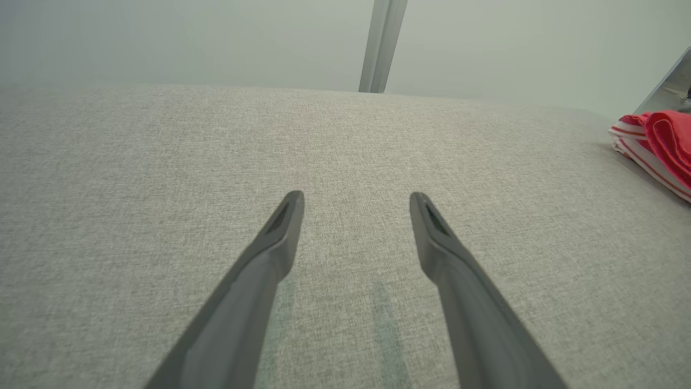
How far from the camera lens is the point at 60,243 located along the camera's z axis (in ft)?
0.41

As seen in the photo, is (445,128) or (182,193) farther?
(445,128)

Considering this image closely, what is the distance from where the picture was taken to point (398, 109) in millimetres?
304

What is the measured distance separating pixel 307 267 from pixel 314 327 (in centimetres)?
3.0

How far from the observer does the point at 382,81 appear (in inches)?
25.42

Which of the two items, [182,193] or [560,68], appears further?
[560,68]

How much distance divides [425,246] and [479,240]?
104 millimetres

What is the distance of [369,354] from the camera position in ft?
0.37

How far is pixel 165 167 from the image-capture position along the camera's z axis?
17.4cm

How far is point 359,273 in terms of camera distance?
0.14 meters

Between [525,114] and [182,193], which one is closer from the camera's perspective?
[182,193]

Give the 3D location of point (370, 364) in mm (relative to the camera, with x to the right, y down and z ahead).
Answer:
(11, 76, 110)

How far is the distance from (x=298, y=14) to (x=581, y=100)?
0.91 m

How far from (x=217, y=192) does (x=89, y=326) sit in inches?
3.38

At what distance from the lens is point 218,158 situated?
0.19 m

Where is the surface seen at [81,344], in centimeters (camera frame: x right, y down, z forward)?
(-10.5, 6.4, 9.7)

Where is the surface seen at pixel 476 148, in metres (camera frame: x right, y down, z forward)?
(0.128, -0.036, 0.255)

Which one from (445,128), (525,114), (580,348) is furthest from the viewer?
(525,114)

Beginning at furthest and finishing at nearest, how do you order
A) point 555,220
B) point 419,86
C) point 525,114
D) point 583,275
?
1. point 419,86
2. point 525,114
3. point 555,220
4. point 583,275

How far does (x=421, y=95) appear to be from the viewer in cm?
69.2

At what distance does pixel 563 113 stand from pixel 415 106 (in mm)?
287

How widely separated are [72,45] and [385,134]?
616 mm

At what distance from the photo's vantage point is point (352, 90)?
25.11 inches
